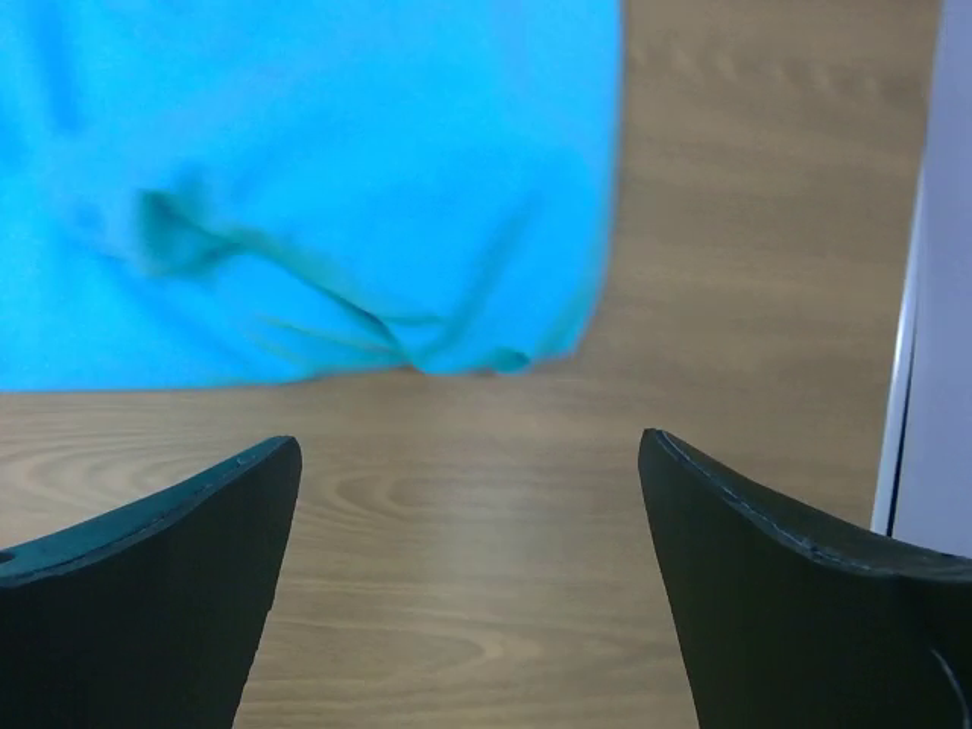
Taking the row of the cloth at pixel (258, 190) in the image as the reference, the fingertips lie below it.
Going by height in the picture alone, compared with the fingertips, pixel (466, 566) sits lower.
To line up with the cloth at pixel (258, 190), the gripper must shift left.
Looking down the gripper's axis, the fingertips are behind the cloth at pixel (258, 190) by 10.1 cm.
